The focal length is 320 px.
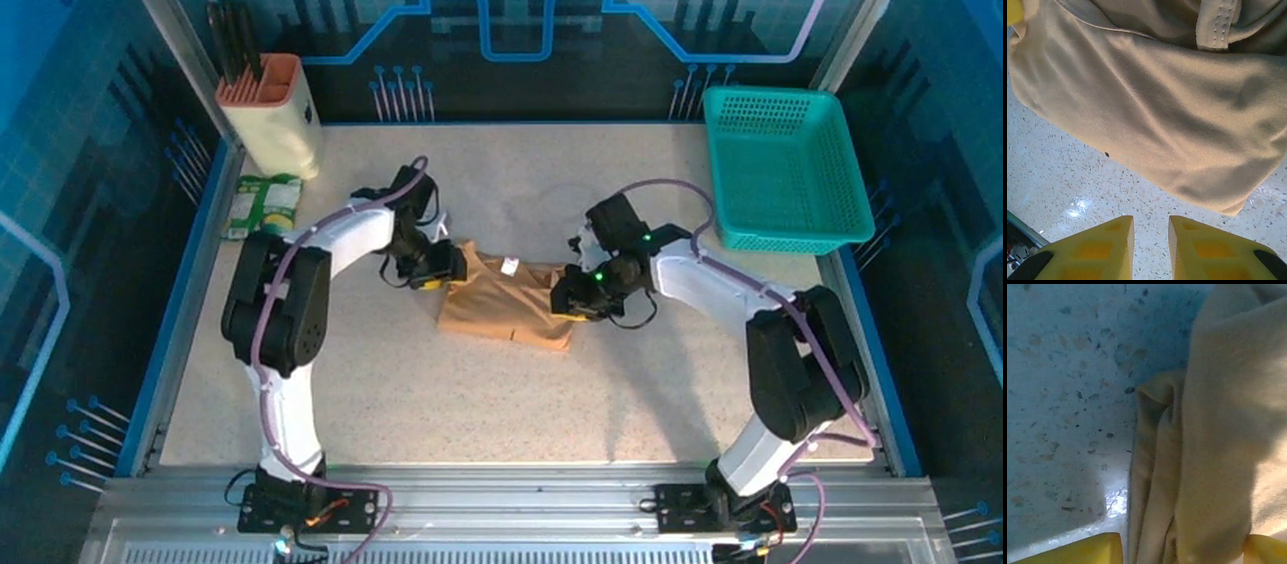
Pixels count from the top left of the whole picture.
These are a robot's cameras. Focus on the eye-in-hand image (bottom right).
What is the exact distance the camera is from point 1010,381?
3.21 inches

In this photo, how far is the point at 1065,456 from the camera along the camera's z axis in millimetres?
92

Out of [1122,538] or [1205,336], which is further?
[1122,538]

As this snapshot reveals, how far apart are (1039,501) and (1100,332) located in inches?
1.99

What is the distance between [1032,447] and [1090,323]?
36 mm

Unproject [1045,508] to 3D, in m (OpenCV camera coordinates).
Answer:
(-0.029, 0.024, 0.095)

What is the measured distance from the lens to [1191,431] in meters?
0.079

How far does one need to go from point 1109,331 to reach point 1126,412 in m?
0.022

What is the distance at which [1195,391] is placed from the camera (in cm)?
7.6

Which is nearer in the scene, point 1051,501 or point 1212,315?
point 1212,315

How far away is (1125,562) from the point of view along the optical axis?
110 mm

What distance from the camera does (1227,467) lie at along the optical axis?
3.04 inches

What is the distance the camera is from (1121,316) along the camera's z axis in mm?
84

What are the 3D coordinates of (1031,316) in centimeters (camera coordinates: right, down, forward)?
(-2.7, -2.5, 7.8)

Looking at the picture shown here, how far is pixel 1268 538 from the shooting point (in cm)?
8.0

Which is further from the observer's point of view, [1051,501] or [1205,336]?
[1051,501]

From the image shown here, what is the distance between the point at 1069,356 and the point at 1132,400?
0.82 inches
